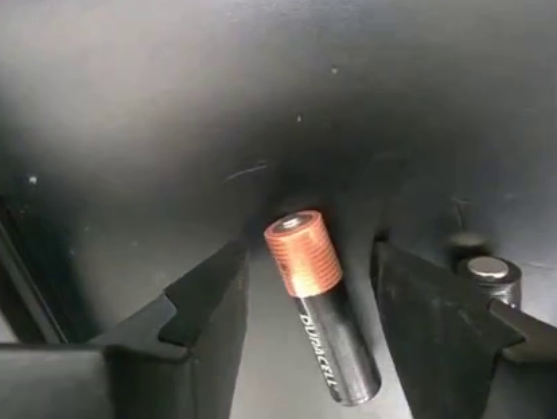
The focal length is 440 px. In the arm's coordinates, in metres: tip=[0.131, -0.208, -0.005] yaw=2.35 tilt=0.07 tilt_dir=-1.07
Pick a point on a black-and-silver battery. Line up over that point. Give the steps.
Black-and-silver battery: at (495, 272)
Going straight down, the gripper lands at: (310, 256)
Error right in the picture ~ 0.042 m
Error up in the picture ~ 0.002 m
Picture right, in the arm's axes = (cos(yaw), sin(yaw)) = (cos(2.35), sin(2.35)) = (-0.703, 0.711)
Picture up, in the arm's axes = (-sin(yaw), cos(yaw)) = (-0.711, -0.703)
Move = error right * picture right + error up * picture up = 0.042 * (-0.703, 0.711) + 0.002 * (-0.711, -0.703) = (-0.031, 0.028) m
New position = tip + move = (0.131, -0.208) + (-0.031, 0.028) = (0.100, -0.180) m
Distance to move = sqrt((-0.031)**2 + 0.028**2) = 0.042 m
Lined up before the move (within 0.02 m)? 0.042 >= 0.02, so no
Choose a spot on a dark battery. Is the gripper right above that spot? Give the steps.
Dark battery: at (298, 237)
Going straight down, the gripper lands at: (310, 256)
Error right in the picture ~ -0.003 m
Error up in the picture ~ 0.010 m
Picture right, in the arm's axes = (cos(yaw), sin(yaw)) = (cos(2.35), sin(2.35)) = (-0.703, 0.711)
Picture up, in the arm's axes = (-sin(yaw), cos(yaw)) = (-0.711, -0.703)
Move = error right * picture right + error up * picture up = -0.003 * (-0.703, 0.711) + 0.010 * (-0.711, -0.703) = (-0.005, -0.009) m
New position = tip + move = (0.131, -0.208) + (-0.005, -0.009) = (0.126, -0.217) m
Distance to move = sqrt((-0.005)**2 + (-0.009)**2) = 0.010 m
Lined up (within 0.02 m)? 0.010 < 0.02, so yes
